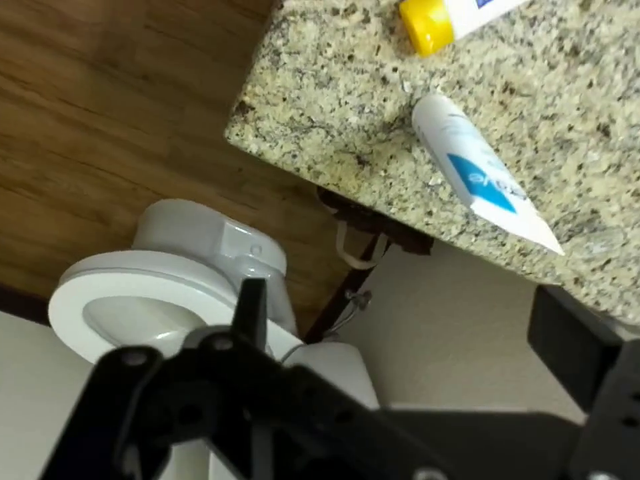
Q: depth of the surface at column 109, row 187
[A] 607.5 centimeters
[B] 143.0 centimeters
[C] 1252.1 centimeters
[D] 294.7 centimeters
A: B
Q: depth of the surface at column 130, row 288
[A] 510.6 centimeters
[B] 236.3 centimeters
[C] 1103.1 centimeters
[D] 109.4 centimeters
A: D
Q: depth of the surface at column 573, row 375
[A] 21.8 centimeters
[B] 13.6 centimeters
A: B
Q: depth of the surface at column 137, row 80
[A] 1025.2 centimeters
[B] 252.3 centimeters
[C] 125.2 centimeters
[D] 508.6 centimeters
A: C
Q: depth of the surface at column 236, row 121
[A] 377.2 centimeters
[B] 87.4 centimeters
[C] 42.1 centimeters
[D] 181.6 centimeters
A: C
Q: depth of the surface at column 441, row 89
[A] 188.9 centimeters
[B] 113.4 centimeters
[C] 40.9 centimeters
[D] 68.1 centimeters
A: C
